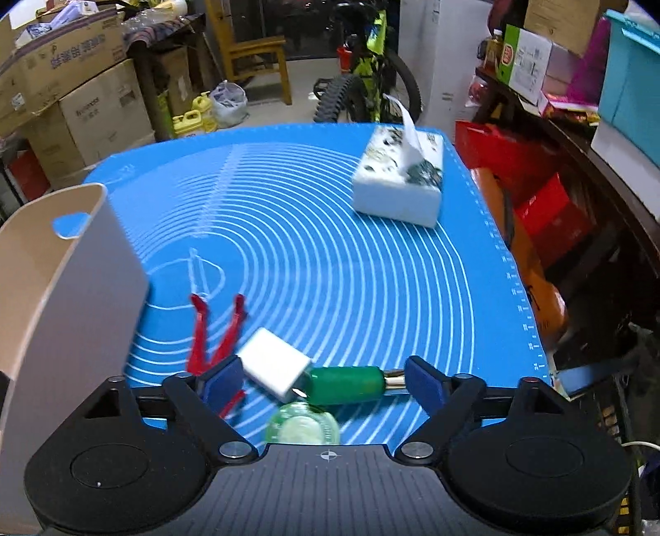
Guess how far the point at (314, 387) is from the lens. 7.2 in
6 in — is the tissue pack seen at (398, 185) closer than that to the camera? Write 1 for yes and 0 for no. 0
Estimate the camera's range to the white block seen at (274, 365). 8.1 in
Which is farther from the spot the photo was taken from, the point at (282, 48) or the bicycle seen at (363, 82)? the point at (282, 48)
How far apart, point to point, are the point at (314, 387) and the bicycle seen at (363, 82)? 30.0 in
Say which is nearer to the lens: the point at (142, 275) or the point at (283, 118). the point at (142, 275)
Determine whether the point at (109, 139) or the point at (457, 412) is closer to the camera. the point at (457, 412)
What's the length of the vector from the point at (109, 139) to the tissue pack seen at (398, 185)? 39.2 in
